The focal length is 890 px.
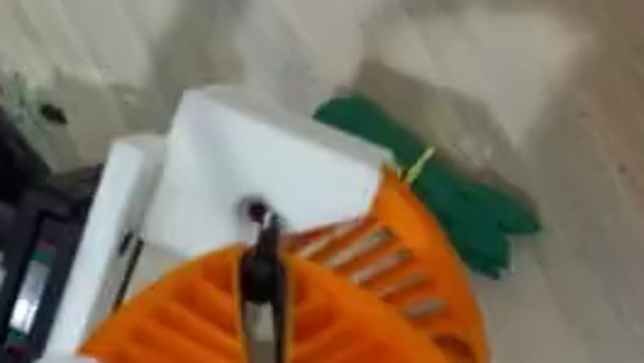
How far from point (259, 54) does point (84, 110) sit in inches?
3.66

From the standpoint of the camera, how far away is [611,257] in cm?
37.2

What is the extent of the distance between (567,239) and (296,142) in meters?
0.200

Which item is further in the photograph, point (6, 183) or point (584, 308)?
point (6, 183)

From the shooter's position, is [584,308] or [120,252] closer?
[120,252]

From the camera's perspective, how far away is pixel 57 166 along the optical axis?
43.1 centimetres

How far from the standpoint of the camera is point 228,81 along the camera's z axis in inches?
15.75

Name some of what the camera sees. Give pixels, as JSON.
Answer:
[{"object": "thin dark screw", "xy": [259, 276]}]

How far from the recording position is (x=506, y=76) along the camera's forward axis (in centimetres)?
37.0

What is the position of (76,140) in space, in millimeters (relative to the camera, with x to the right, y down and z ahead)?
(-119, -20, 426)

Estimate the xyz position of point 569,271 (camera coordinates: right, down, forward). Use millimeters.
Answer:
(102, 38, 377)

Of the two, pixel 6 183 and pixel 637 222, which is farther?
pixel 6 183

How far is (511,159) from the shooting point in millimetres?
375

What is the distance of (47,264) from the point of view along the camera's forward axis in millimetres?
214

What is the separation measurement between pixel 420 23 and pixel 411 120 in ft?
0.132

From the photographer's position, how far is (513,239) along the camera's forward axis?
38.1 centimetres

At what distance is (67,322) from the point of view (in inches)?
8.35

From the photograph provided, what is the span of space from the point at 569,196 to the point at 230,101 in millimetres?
200
